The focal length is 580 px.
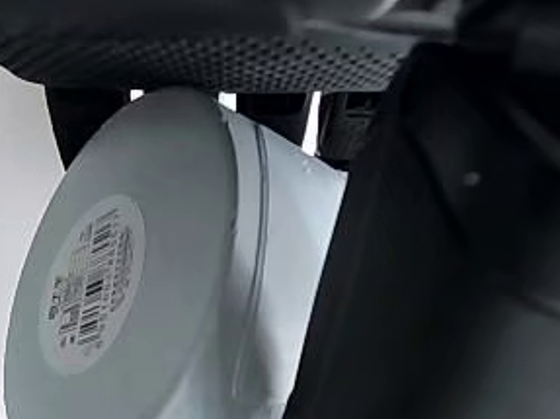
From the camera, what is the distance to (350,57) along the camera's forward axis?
8.5 cm

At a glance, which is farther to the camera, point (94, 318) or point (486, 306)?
point (94, 318)

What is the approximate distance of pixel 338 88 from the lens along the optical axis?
95 millimetres

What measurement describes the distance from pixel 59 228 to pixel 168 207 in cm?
3.5

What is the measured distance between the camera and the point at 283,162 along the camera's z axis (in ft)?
0.285

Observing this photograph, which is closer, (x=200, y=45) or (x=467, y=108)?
(x=467, y=108)

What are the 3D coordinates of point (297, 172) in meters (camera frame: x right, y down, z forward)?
(0.003, -0.005, 0.088)

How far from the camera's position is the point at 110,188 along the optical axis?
0.099 meters

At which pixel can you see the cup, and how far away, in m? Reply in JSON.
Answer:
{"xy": [157, 314], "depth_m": 0.077}

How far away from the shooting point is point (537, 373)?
0.042 metres

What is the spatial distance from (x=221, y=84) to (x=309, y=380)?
0.177 feet

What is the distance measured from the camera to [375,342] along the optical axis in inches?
1.98

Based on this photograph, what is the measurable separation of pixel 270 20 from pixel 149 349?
4.5cm

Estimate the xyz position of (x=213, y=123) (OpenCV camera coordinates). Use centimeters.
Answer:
(-1.0, -1.2, 8.6)

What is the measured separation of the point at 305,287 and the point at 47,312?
1.95 inches

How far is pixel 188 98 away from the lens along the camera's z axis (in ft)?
0.306

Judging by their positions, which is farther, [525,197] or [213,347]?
[213,347]

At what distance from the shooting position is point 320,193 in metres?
0.090
